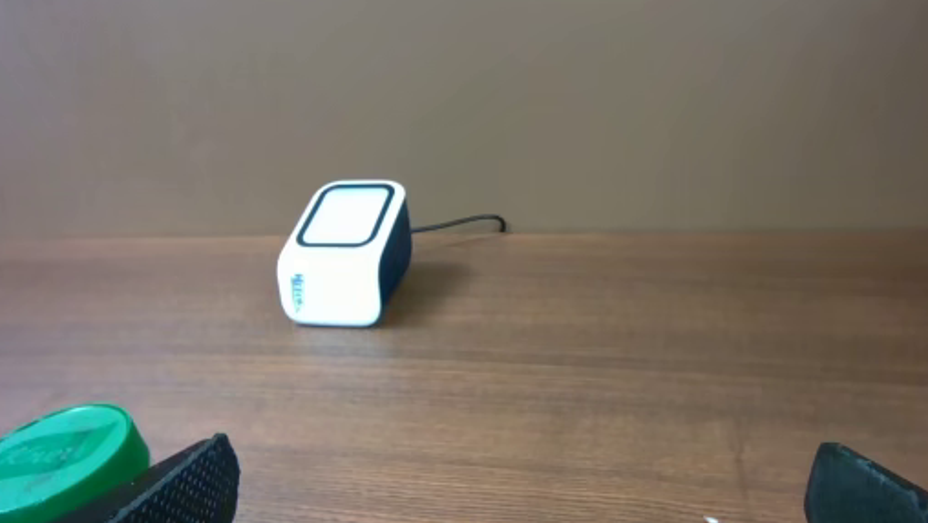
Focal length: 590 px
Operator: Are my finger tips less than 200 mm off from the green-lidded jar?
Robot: nope
